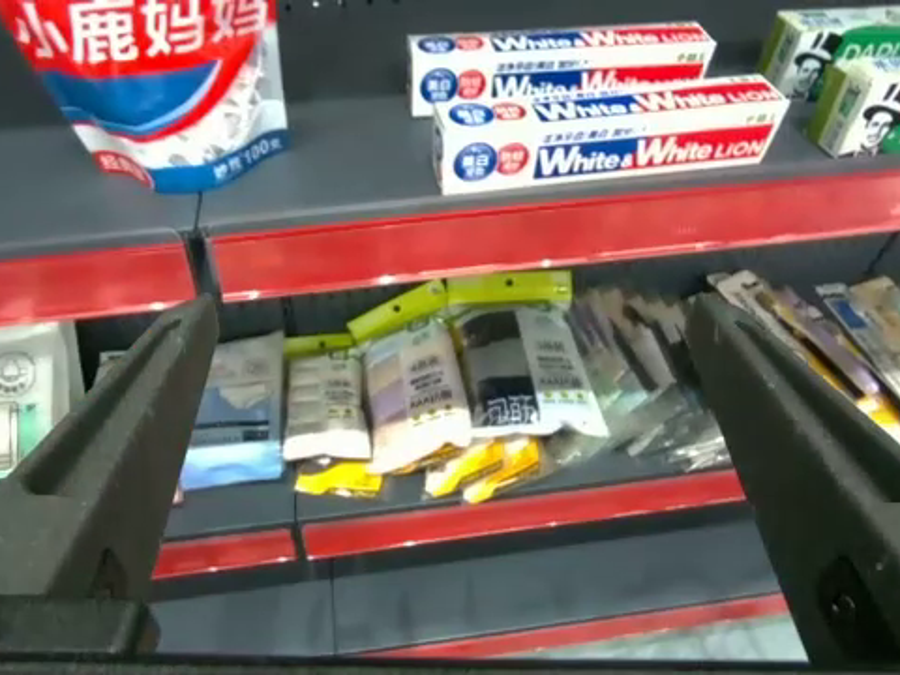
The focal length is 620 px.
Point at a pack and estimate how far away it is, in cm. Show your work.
Pixel: (505, 64)
Edge pixels: (412, 76), (713, 51)
Apparent size = √((713 − 412)² + (76 − 51)²) = 302 px
Real size ≈ 20.4 cm
Distance from the camera = focal length × real size / apparent size = 620 × 20.4 / 302 = 41.9 cm
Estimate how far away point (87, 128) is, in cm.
36.8
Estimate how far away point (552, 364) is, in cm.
66.2
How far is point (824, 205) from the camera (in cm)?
39.0
